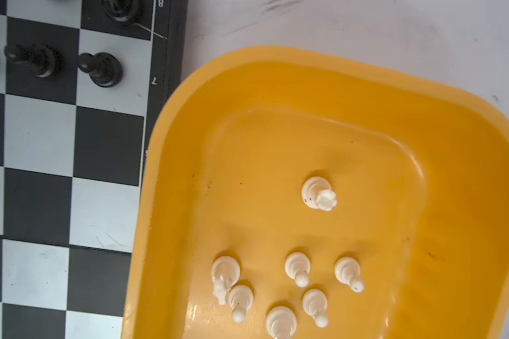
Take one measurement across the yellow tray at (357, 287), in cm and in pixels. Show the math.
Real size ≈ 16.3 cm
Edges: (133, 255), (507, 309)
Size in pixels = sqrt((507 - 133)^2 + (309 - 255)^2) = 378 px
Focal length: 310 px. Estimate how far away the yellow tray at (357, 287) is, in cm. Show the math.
Depth = focal length * real size / size in pixels = 310 * 16.3 / 378 = 13.4 cm
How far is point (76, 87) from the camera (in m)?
0.162
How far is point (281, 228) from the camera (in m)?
0.195
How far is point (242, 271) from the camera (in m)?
0.198
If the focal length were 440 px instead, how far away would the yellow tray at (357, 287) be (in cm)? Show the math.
Depth = focal length * real size / size in pixels = 440 * 16.3 / 378 = 19.0 cm
